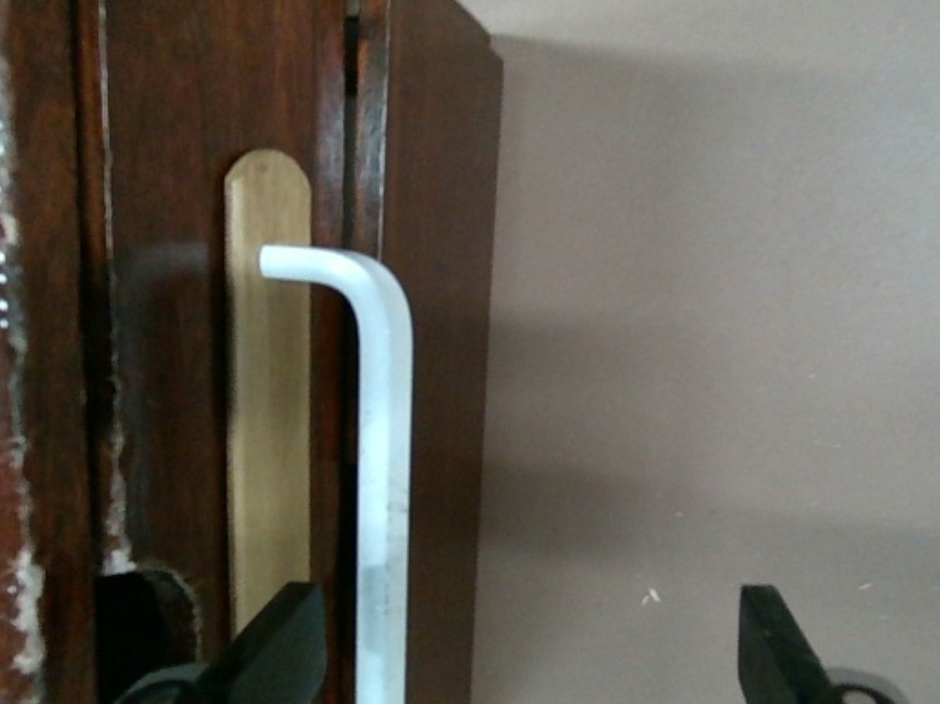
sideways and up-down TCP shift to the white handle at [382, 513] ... Left by 3 cm and up by 3 cm.
